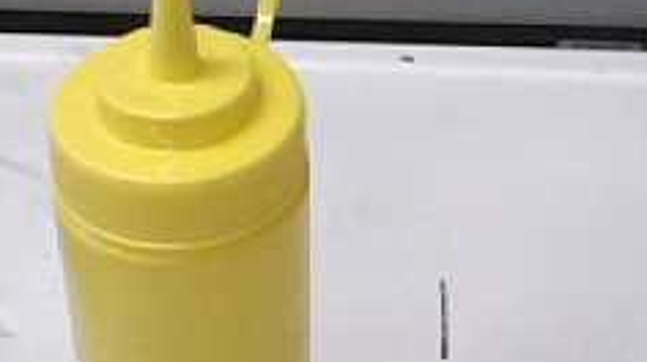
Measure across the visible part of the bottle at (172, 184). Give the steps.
Actual size ≈ 5.8 cm
Edge pixels: (57, 187), (309, 182)
Size in pixels = √((309 − 57)² + (187 − 182)²) = 252 px
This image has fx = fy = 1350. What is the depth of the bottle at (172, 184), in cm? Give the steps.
Distance = focal length × actual size ÷ size in pixels = 1350 × 5.8 ÷ 252 = 31.1 cm
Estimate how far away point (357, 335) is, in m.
0.475
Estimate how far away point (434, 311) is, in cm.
48.5
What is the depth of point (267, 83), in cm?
32.0
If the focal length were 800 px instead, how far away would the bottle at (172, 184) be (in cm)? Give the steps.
Distance = focal length × actual size ÷ size in pixels = 800 × 5.8 ÷ 252 = 18.4 cm
